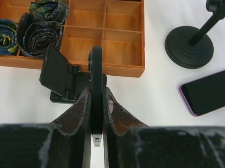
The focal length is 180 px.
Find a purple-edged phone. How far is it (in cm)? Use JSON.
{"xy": [216, 91], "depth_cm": 38.0}
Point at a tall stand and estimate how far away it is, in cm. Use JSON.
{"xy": [188, 45], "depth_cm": 41.1}
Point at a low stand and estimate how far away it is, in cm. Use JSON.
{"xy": [56, 71], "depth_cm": 29.2}
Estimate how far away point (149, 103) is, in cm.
37.5
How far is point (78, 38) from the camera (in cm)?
42.8
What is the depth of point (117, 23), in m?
0.450
